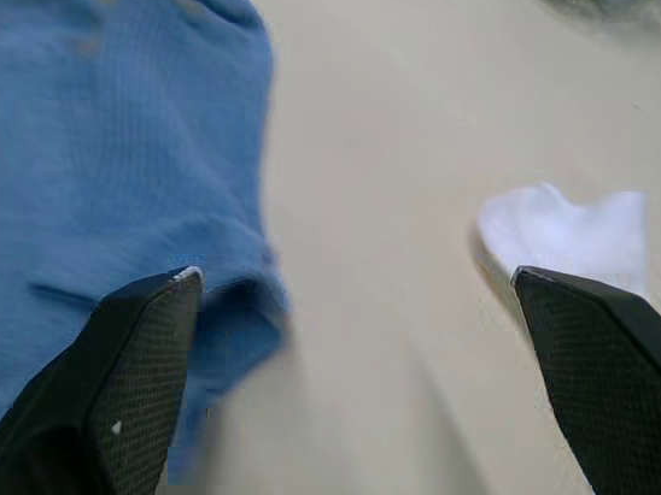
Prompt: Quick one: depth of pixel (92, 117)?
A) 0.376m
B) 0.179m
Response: B) 0.179m

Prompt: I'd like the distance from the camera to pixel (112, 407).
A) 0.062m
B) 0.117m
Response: A) 0.062m

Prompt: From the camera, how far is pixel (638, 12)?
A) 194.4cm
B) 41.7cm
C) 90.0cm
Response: B) 41.7cm

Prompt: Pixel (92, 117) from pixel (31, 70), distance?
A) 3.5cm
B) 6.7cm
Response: A) 3.5cm

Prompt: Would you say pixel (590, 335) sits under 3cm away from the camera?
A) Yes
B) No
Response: B) No

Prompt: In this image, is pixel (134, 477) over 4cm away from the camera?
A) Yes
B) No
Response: A) Yes

